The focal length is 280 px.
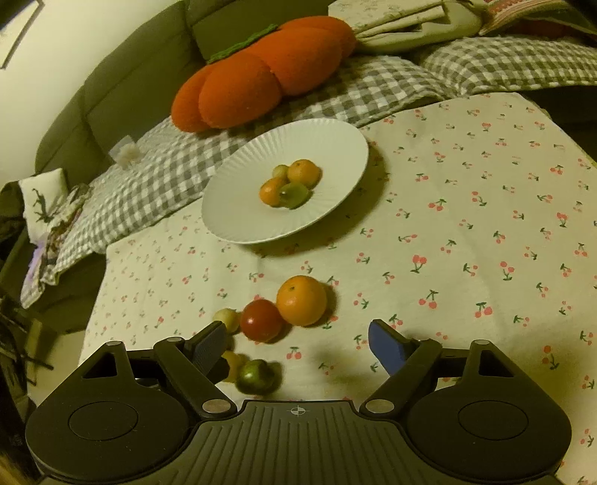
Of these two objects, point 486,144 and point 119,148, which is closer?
point 486,144

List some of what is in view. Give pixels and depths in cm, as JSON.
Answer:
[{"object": "dark green fruit", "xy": [258, 377], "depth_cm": 19.4}, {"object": "tomato", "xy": [261, 320], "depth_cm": 22.0}]

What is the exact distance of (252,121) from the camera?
395 mm

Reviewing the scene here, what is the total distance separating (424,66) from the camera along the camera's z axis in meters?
0.395

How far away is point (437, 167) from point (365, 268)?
14.2cm

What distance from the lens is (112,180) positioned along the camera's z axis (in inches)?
27.87

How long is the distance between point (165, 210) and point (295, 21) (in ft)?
1.322

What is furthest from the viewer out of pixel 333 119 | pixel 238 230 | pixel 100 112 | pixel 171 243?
pixel 100 112

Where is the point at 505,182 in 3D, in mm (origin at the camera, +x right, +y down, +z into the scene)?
(200, -73, 210)

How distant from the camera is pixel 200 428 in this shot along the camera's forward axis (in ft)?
0.158

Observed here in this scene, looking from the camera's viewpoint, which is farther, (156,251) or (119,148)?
(119,148)

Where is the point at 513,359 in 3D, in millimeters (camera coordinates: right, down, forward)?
(143, 68, 136)

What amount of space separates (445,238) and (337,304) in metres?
0.108

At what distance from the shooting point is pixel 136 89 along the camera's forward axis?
0.718 meters

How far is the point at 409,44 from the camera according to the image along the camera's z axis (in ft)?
1.237

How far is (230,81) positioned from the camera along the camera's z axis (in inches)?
12.71

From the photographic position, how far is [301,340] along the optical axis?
0.221 m

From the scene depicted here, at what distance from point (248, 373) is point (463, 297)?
170mm
